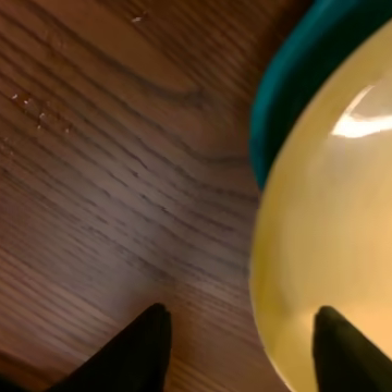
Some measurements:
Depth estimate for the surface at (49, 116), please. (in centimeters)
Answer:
About 14.8 cm from the camera.
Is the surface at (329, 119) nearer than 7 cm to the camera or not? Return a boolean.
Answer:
false
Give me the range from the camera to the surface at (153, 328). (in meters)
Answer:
0.080 m.
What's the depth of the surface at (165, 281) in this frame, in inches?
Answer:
It's about 6.8 in away.
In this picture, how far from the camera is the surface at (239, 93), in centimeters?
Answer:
Roughly 13.1 cm.
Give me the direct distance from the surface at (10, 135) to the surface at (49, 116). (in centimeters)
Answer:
Somewhere around 2.0 cm.
